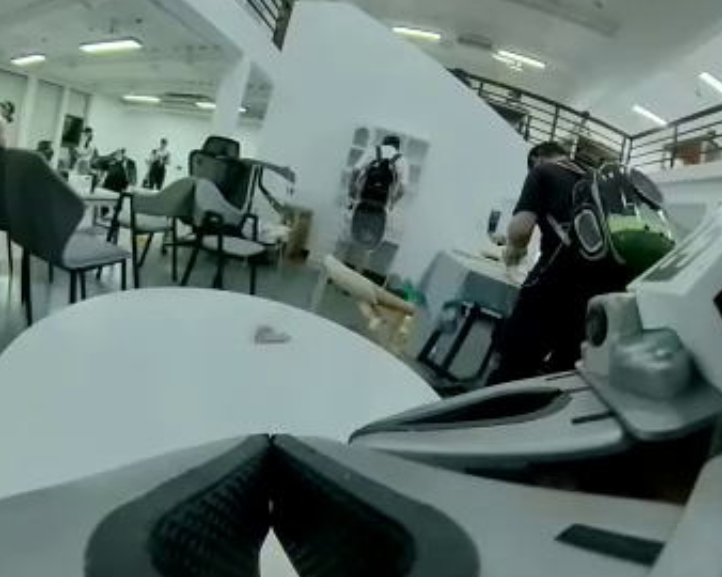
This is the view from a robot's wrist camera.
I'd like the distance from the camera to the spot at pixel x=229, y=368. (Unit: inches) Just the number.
13.3

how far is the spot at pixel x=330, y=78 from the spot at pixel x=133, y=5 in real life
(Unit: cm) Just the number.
276.4

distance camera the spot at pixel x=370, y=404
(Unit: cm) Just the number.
38.2

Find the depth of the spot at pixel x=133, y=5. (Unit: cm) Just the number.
239.4

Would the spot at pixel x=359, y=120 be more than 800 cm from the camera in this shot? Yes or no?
no

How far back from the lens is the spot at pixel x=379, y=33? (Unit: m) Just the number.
3.948

